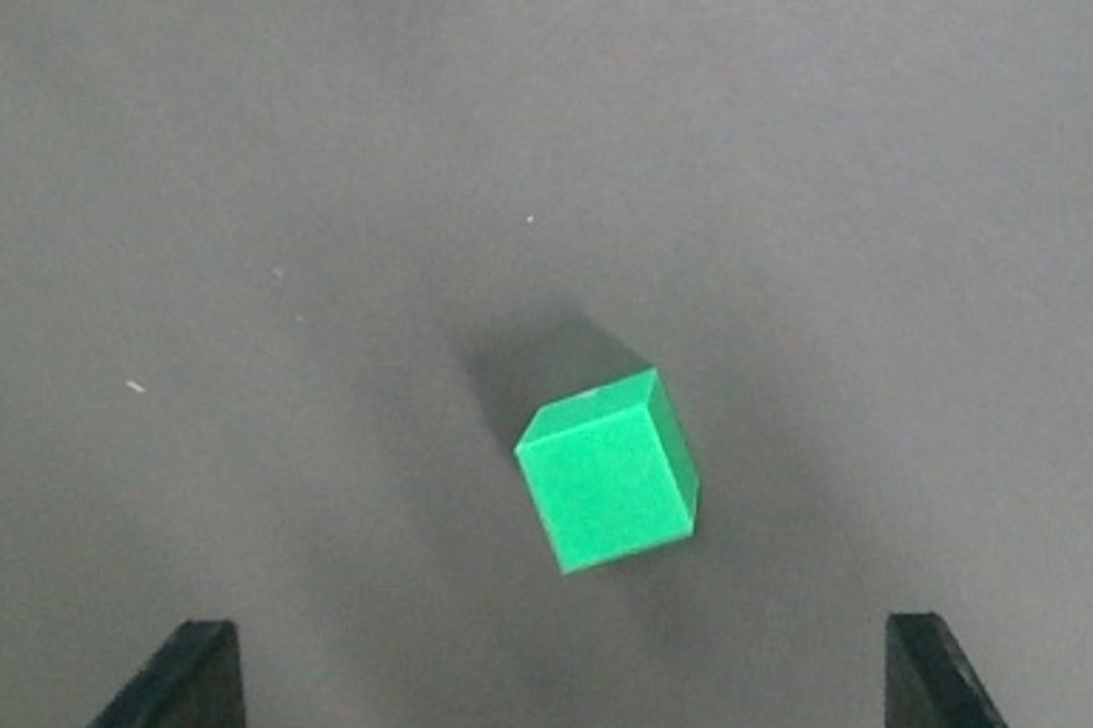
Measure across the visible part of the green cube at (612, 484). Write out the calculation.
Real size: about 4.2 cm
Edge pixels: (582, 395), (636, 552)
Size in the image = sqrt((636 - 582)^2 + (552 - 395)^2) = 166 px
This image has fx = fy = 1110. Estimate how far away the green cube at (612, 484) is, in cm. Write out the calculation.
Depth = focal length * real size / size in the image = 1110 * 4.2 / 166 = 28.1 cm
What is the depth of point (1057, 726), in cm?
30.3
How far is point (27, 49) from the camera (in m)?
0.30
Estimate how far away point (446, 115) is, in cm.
29.2
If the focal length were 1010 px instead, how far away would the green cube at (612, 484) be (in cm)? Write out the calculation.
Depth = focal length * real size / size in the image = 1010 * 4.2 / 166 = 25.6 cm
